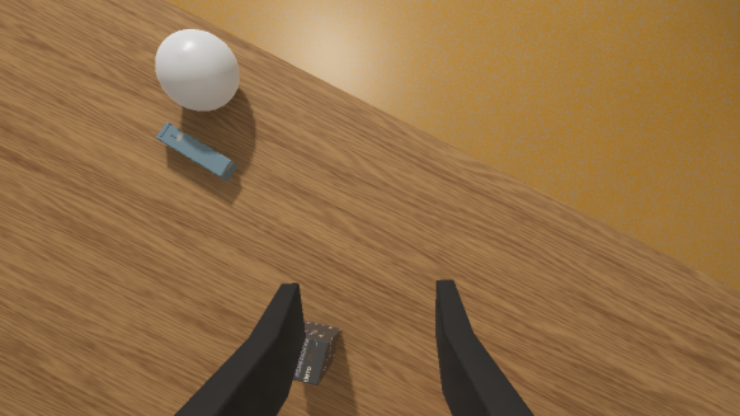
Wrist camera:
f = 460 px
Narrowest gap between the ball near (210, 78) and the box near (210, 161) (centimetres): 1.7 centimetres
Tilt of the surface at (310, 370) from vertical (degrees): 90°
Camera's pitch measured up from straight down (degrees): 9°
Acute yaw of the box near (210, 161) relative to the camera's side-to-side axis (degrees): 31°
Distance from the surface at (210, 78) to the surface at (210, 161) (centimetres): 6.1 centimetres
